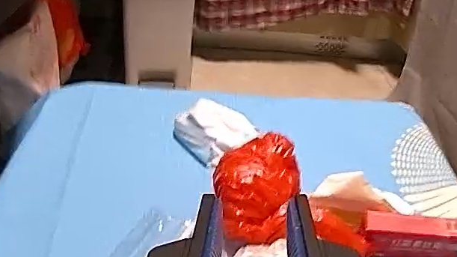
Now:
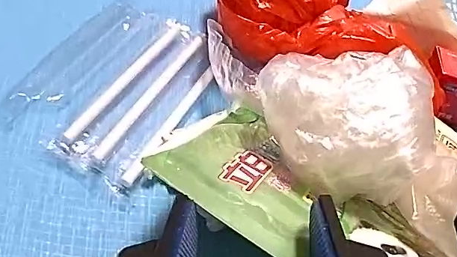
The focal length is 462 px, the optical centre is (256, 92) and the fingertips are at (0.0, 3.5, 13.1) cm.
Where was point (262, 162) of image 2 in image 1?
out of view
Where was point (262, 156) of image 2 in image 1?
out of view
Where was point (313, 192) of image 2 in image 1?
out of view
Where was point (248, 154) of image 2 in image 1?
out of view
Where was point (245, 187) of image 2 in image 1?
out of view
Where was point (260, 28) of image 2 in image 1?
[239, 225]
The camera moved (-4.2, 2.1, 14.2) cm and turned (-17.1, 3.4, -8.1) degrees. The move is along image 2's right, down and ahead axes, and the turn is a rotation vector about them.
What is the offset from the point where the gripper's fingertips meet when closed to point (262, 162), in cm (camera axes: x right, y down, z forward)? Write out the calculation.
Match in image 1: out of view, so can't triangulate
Depth by eye ≈ 14.2 cm
Right of the camera = (x - centre x) · depth / focal length = (262 - 256) · 14.2 / 462 = 0.2 cm
Down from the camera = (y - centre y) · depth / focal length = (162 - 92) · 14.2 / 462 = 2.2 cm
From the fingertips = (right, down, depth) - fingertips = (0.2, 2.2, 14.2) - (0.0, 3.5, 13.1) = (0.2, -1.3, 1.1) cm
Between the fingers? maybe
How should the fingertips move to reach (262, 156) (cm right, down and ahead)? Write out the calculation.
Match in image 1: out of view, so can't triangulate
Depth by eye ≈ 14.4 cm
Right of the camera = (x - centre x) · depth / focal length = (262 - 256) · 14.4 / 462 = 0.2 cm
Down from the camera = (y - centre y) · depth / focal length = (156 - 92) · 14.4 / 462 = 2.0 cm
From the fingertips = (right, down, depth) - fingertips = (0.2, 2.0, 14.4) - (0.0, 3.5, 13.1) = (0.2, -1.5, 1.3) cm
Between the fingers? no
